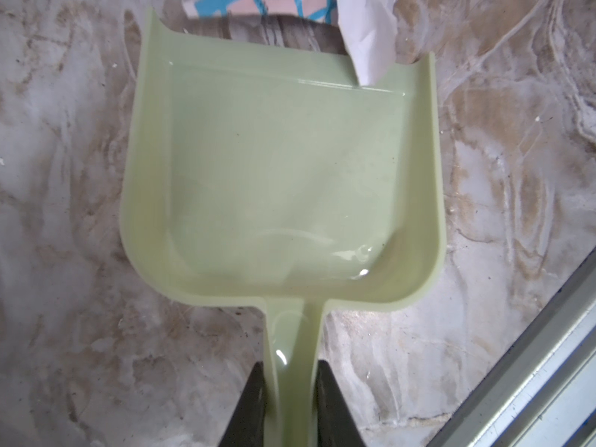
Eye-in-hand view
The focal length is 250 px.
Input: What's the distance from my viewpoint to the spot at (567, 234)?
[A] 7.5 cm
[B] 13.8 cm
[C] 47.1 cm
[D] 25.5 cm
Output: [B]
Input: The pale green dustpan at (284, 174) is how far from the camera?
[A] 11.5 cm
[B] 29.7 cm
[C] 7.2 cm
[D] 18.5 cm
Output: [A]
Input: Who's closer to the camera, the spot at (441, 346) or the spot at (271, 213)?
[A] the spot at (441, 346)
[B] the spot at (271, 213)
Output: [B]
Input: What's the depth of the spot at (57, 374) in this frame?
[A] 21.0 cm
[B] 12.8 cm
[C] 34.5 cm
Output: [B]
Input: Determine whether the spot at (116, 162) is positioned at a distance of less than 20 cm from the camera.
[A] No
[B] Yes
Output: [B]
